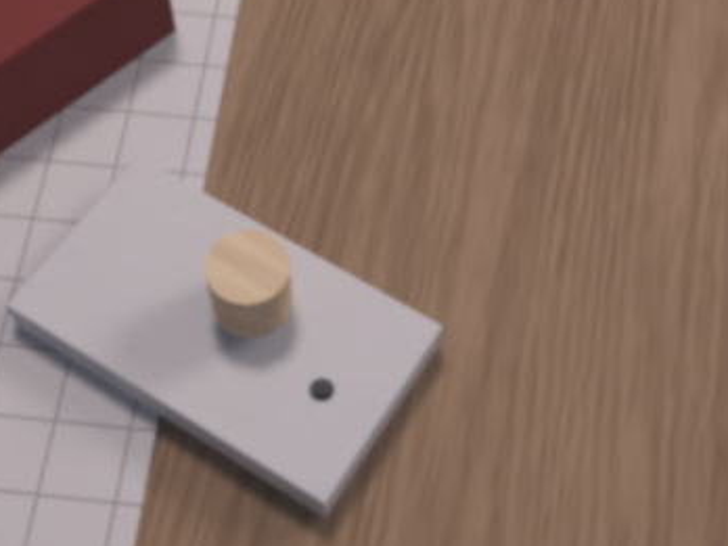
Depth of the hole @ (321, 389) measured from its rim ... 8 mm
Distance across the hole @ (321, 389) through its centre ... 6 mm
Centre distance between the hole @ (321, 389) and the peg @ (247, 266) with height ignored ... 28 mm
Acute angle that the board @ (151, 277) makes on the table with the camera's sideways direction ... 32°
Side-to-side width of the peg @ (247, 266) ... 19 mm
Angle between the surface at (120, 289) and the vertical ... 90°
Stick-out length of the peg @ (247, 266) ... 17 mm
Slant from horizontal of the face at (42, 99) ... 90°
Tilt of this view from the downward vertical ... 29°
